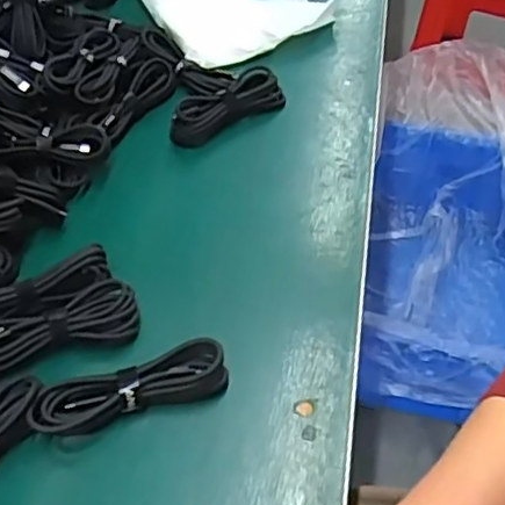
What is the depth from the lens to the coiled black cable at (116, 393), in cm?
41.7
